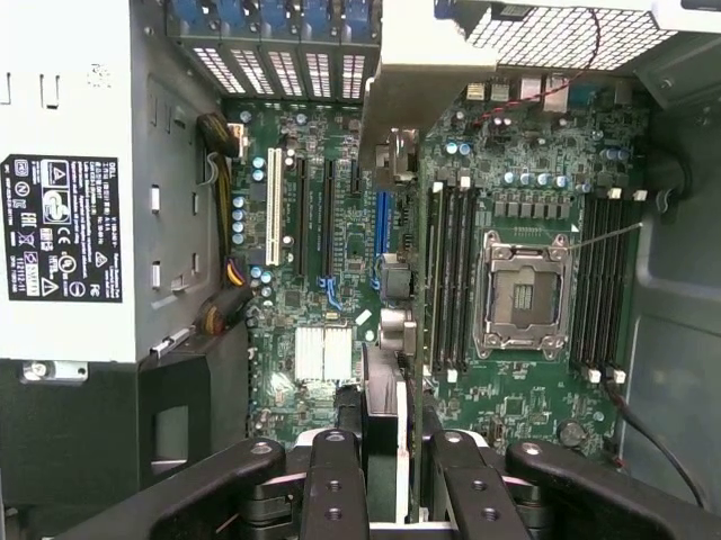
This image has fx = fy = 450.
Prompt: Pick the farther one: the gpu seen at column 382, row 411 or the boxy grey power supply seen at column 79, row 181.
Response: the boxy grey power supply

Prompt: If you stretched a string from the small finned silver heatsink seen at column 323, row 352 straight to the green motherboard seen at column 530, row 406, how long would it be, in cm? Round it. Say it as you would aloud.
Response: eighteen centimetres

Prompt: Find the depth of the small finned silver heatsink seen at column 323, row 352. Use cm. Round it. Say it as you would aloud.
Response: thirty-five centimetres

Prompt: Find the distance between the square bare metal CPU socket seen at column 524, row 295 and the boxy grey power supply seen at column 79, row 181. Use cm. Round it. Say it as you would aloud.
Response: thirty centimetres

